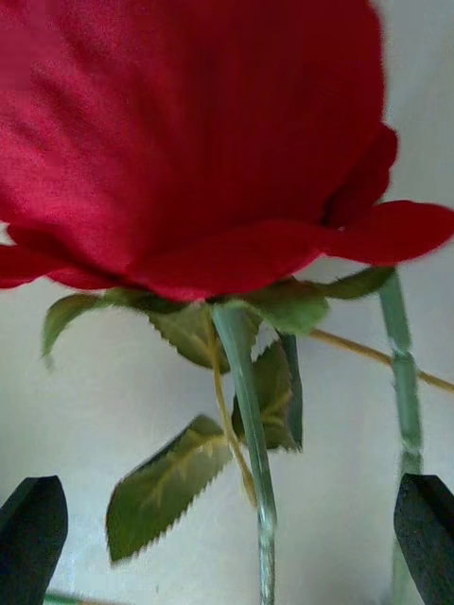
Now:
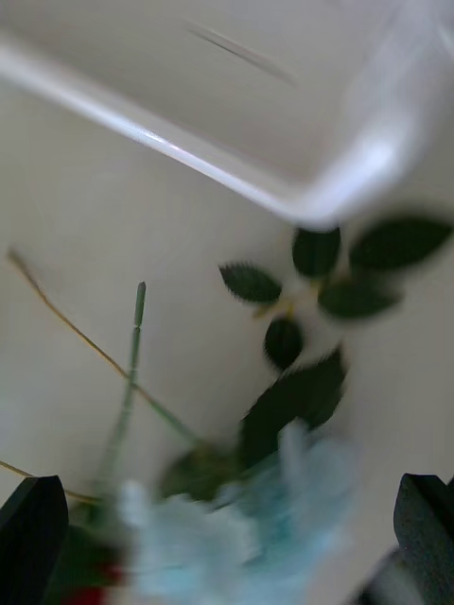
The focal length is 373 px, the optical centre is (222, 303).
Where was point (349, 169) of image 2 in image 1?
out of view
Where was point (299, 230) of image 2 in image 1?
out of view
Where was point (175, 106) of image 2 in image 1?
out of view
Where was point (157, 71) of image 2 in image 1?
out of view
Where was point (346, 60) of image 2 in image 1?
out of view
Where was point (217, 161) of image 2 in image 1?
out of view
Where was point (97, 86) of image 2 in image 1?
out of view
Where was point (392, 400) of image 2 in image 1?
out of view
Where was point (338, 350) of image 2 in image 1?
out of view
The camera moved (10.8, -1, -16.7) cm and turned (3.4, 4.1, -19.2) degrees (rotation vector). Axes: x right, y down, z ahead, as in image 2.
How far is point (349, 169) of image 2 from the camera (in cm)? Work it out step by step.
Same point in image 1: out of view, so can't triangulate
Depth ≈ 23.4 cm
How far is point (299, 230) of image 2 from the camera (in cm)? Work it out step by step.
Same point in image 1: out of view, so can't triangulate
Depth ≈ 24.7 cm
